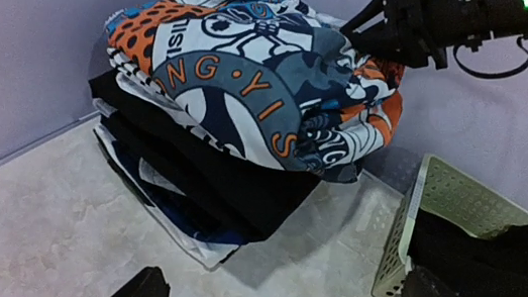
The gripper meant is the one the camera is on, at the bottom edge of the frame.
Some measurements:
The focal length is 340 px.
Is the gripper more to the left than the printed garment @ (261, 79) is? No.
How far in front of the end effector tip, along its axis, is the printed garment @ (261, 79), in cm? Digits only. 15
